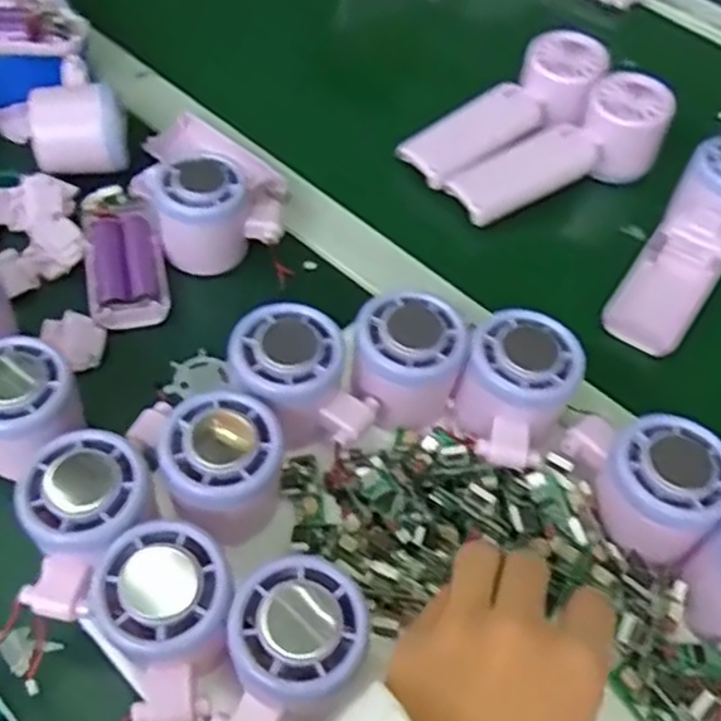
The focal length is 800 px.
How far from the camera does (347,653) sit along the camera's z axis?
1.005 ft

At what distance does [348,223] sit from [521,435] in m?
0.20

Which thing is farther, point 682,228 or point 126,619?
point 682,228

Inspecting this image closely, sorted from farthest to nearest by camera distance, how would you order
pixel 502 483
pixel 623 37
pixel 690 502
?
1. pixel 623 37
2. pixel 502 483
3. pixel 690 502

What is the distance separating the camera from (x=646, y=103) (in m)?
0.56

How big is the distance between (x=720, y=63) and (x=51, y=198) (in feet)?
1.94

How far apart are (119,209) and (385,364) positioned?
216mm

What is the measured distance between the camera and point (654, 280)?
20.16 inches

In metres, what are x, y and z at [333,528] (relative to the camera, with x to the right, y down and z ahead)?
(-0.013, 0.081, 0.386)

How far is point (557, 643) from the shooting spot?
0.910ft

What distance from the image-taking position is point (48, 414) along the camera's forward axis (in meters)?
0.37

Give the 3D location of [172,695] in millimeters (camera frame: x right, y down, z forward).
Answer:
(-75, 134, 313)

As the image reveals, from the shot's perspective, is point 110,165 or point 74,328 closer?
point 74,328

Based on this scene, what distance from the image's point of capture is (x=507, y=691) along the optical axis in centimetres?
26.8

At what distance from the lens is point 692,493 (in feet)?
1.19

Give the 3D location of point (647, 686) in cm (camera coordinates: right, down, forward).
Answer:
(12.4, 14.2, 35.4)

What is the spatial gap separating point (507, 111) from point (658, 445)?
307mm

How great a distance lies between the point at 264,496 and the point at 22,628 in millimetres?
126

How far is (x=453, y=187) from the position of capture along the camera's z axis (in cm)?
55.3

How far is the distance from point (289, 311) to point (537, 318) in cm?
12.7

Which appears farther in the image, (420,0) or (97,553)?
(420,0)

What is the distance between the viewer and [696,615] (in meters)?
0.38

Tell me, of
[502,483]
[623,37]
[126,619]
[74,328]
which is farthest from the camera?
[623,37]
